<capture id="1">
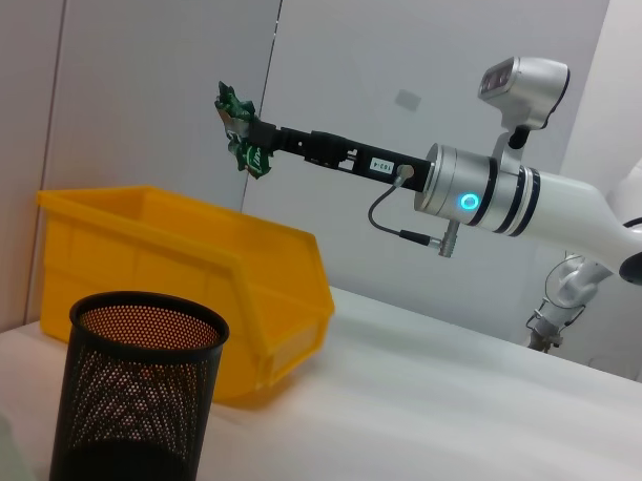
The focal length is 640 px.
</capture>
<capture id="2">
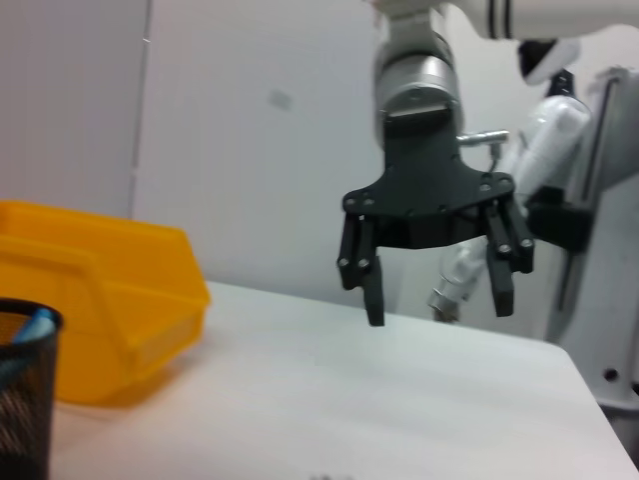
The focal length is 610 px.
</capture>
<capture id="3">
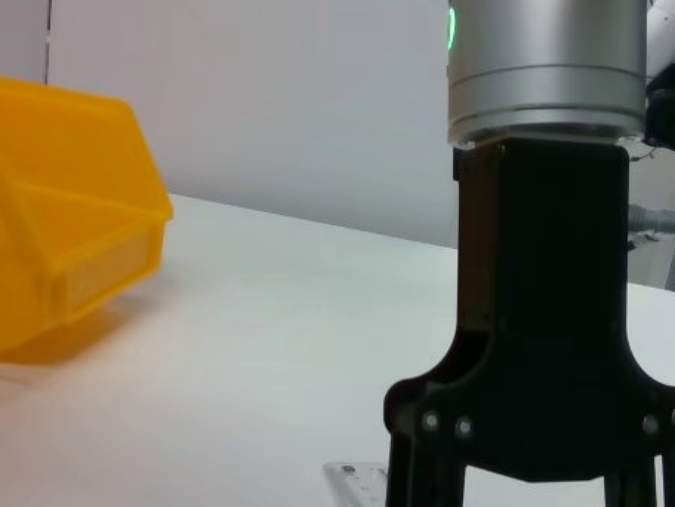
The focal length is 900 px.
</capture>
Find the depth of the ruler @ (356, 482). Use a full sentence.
The ruler @ (356, 482) lies at roughly 15.4 in from the camera.
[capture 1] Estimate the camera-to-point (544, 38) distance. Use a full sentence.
The camera is separated from point (544, 38) by 31.0 in.
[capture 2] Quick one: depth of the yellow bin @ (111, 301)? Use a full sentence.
From where the picture was taken, the yellow bin @ (111, 301) is about 16.7 in away.
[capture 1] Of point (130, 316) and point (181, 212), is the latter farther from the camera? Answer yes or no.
yes
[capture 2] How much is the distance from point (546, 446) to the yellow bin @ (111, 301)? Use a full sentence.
The segment joining point (546, 446) and the yellow bin @ (111, 301) has a length of 13.9 in.
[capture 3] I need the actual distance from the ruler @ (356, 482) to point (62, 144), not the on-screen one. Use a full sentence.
Between the ruler @ (356, 482) and point (62, 144), the distance is 11.1 in.
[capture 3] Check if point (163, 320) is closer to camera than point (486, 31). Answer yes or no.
no
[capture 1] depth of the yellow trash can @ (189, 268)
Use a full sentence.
The yellow trash can @ (189, 268) has a depth from the camera of 18.3 in.
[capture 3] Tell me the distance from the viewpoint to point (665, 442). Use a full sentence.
Point (665, 442) is at a depth of 9.0 in.
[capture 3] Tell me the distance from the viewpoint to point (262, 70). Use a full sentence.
Measured from the camera, point (262, 70) is 32.6 in away.
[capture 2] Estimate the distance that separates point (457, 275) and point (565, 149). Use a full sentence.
Measured in 3D, the distance from point (457, 275) to point (565, 149) is 19.3 in.
